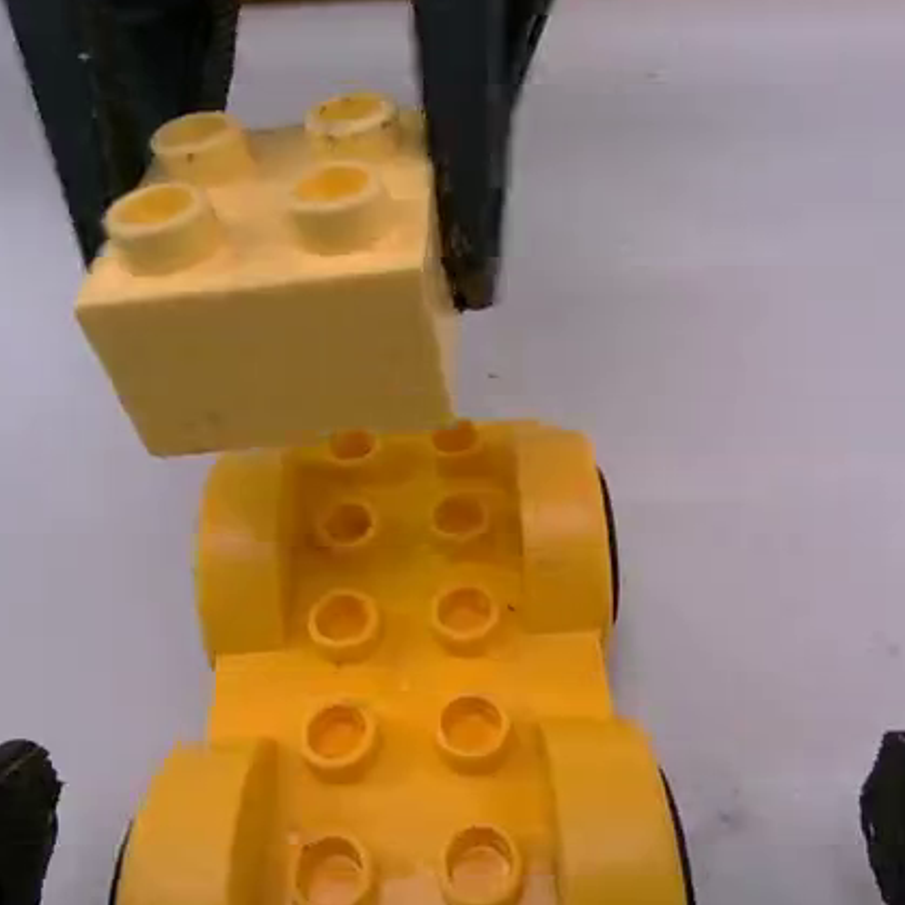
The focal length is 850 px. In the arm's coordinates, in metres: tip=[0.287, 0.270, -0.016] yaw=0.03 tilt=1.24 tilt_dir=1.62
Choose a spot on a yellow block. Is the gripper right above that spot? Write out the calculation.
Yellow block: pixel (469, 826)
Where the gripper would land: (467, 796)
Offset right in the image ≈ 0.000 m
Offset up in the image ≈ -0.005 m
Image right, in the arm's axes = (cos(yaw), sin(yaw)) = (cos(0.03), sin(0.03)) = (1.000, 0.030)
Image up, in the arm's axes = (-sin(yaw), cos(yaw)) = (-0.030, 1.000)
Move = offset right × image right + offset up × image up = 0.000 × (1.000, 0.030) + (-0.005) × (-0.030, 1.000) = (0.000, -0.005) m
Goal = tip + move = (0.287, 0.270) + (0.000, -0.005) = (0.287, 0.265) m
Length of the move = √(0.000² + (-0.005)²) = 0.005 m
Lined up (within 0.02 m)? 0.005 < 0.02, so yes
